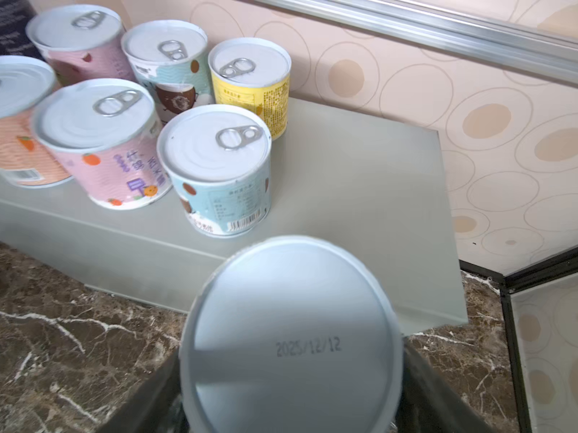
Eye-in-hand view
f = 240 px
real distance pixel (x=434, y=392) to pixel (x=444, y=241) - 17.3 centimetres.
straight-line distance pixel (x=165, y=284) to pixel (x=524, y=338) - 76.6 centimetres.
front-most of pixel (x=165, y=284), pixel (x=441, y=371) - Pixel (x=165, y=284).
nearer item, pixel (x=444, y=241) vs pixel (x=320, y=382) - Pixel (x=320, y=382).
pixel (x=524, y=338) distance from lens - 55.2 centimetres.
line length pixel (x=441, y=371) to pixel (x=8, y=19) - 75.5 centimetres.
